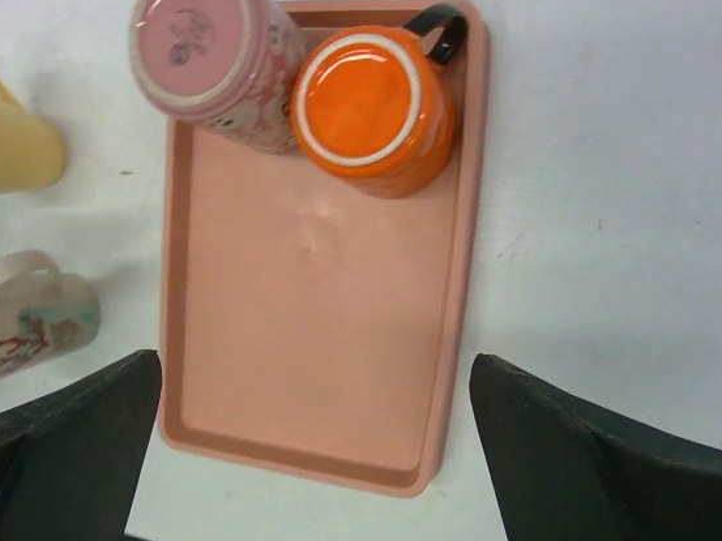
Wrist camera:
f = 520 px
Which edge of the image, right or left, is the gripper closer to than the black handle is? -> Left.
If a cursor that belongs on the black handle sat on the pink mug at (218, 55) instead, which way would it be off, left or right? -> Left.
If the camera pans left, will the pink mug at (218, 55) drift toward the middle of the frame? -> Yes.
